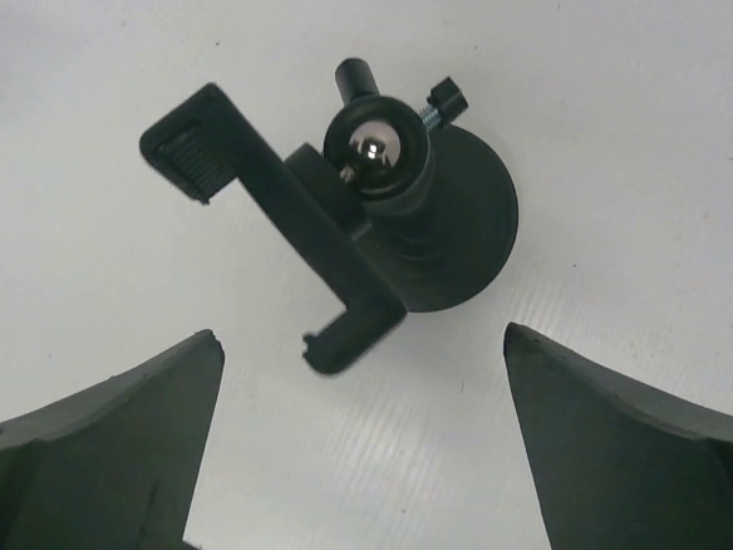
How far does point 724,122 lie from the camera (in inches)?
10.50

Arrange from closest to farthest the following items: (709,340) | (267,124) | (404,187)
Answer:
(404,187) → (709,340) → (267,124)

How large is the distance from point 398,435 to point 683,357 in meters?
0.166

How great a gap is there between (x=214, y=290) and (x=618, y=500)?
0.273 meters

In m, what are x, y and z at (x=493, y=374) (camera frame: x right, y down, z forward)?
(0.074, 0.058, 0.284)

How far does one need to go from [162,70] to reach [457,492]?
32.7cm

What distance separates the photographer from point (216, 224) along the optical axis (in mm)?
315

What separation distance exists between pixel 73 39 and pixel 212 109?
306 mm

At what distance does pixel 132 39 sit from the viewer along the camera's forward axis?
0.328 m

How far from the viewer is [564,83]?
0.923 feet

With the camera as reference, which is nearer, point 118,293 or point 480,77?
point 480,77

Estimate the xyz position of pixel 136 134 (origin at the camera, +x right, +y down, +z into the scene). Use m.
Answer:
(-0.154, -0.093, 0.326)

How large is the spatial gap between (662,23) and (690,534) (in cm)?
29.8

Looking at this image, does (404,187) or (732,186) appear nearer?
(404,187)

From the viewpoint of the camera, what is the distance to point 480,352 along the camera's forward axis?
0.938 feet

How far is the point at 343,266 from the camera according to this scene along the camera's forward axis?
0.104m

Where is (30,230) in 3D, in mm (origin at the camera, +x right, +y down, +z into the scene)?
(-234, -31, 338)

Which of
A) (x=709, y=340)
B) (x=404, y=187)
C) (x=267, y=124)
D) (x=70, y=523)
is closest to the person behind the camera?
(x=70, y=523)

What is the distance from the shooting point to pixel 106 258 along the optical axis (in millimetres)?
328

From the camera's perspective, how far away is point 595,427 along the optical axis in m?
0.091

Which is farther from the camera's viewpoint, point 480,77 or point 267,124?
point 267,124

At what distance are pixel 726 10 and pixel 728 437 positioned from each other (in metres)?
0.303

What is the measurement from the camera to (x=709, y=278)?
0.266 m
